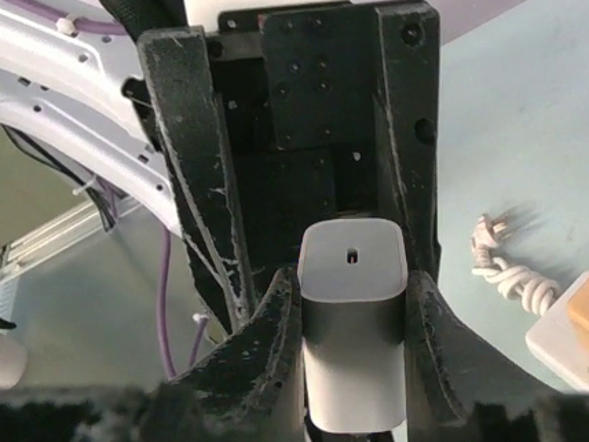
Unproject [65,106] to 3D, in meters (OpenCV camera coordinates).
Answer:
(-0.181, -0.092, 0.494)

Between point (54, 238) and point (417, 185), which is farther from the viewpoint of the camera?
point (54, 238)

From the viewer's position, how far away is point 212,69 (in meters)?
0.21

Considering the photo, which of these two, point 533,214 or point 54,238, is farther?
point 54,238

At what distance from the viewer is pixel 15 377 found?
77.9 cm

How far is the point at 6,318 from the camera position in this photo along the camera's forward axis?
88.2 cm

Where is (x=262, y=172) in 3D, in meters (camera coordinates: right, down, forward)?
(-0.011, -0.018, 0.226)

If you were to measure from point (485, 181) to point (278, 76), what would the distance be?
0.42 m

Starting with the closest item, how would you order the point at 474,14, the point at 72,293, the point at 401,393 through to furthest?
1. the point at 401,393
2. the point at 474,14
3. the point at 72,293

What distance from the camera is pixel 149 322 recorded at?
2.364 ft

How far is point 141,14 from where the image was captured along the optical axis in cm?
27.1

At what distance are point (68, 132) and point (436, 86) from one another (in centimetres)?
37.4

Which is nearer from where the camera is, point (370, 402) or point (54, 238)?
point (370, 402)

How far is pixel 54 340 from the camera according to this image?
0.80 metres

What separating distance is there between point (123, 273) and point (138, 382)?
0.18 meters

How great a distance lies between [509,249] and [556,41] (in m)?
0.28

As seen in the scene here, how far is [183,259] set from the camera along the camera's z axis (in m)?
0.75

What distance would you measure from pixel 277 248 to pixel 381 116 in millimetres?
69

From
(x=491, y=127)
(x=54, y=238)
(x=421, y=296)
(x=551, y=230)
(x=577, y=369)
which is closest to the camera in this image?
(x=421, y=296)

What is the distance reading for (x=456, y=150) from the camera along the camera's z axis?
62.3 cm

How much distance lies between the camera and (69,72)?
1.267ft

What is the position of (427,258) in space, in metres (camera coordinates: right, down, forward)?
(0.043, 0.012, 0.188)
